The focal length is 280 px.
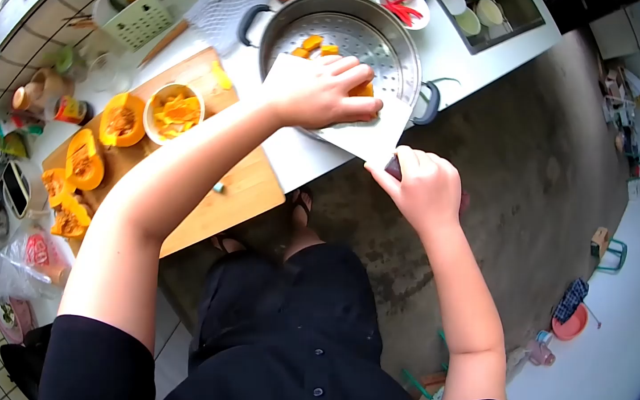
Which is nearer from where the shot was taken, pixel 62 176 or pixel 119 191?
pixel 119 191

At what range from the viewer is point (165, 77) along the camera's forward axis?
1.550 feet

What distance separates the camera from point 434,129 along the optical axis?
144.3 centimetres

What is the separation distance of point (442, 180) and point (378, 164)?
90 mm

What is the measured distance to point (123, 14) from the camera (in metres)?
0.325

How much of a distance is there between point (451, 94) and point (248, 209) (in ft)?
1.760

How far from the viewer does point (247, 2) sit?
0.452 metres

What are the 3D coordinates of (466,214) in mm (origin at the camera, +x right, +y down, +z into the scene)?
(849, 96, 1425)

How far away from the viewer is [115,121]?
40.1 centimetres

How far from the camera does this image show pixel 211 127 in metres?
0.272

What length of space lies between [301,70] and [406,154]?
0.162 metres

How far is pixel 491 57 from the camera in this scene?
57.5cm

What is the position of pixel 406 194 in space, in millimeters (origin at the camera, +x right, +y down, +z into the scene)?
(98, -5, 298)

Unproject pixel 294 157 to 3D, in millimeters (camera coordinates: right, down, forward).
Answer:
(-49, -83, 535)

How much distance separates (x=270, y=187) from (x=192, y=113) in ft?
0.680

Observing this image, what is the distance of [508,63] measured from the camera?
0.580 meters

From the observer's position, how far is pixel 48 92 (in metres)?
0.327

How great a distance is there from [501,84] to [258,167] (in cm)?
132.4

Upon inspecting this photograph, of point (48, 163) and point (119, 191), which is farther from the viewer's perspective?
point (48, 163)

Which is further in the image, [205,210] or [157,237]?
[205,210]

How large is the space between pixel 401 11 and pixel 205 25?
0.425 m
